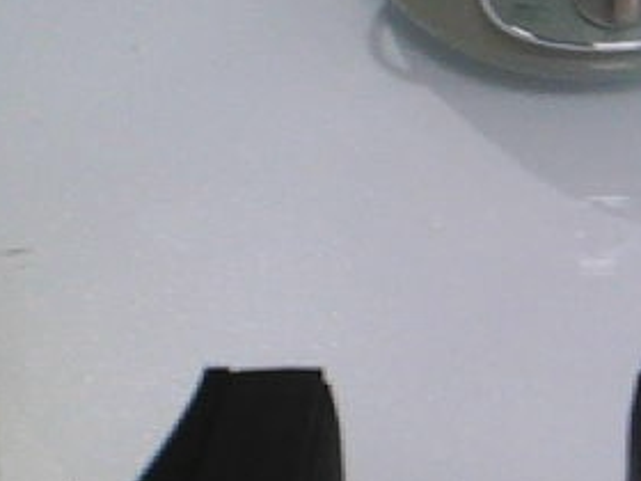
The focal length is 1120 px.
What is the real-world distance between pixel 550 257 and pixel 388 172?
9.0 cm

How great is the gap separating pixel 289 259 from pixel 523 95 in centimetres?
14.7

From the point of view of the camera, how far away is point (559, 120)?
0.540 meters

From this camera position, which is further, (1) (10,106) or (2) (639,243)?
(1) (10,106)

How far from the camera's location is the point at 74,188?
1.796 ft

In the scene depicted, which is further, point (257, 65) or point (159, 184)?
point (257, 65)

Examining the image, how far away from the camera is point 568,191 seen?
51.0 centimetres

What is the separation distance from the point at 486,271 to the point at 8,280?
0.209 m

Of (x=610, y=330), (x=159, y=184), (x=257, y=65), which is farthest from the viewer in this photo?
(x=257, y=65)

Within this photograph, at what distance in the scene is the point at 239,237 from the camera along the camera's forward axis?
51.8 cm

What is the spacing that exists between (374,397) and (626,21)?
193 mm

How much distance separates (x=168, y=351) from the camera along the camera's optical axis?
1.586 feet

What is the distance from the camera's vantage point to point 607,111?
539 mm

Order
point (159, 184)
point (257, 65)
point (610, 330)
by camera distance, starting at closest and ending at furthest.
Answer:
point (610, 330)
point (159, 184)
point (257, 65)

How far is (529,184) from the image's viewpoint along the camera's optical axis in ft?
1.693

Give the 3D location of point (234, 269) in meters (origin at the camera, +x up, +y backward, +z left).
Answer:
(-0.012, -0.507, 0.037)

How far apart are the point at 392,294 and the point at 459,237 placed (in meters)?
0.042

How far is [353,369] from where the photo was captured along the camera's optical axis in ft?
1.529

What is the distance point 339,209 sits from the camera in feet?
1.706

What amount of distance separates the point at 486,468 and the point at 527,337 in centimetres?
6.1

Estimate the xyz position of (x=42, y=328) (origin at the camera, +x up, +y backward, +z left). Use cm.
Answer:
(-3.6, -49.9, 11.5)

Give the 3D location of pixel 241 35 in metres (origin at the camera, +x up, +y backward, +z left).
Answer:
(0.109, -0.604, 0.042)
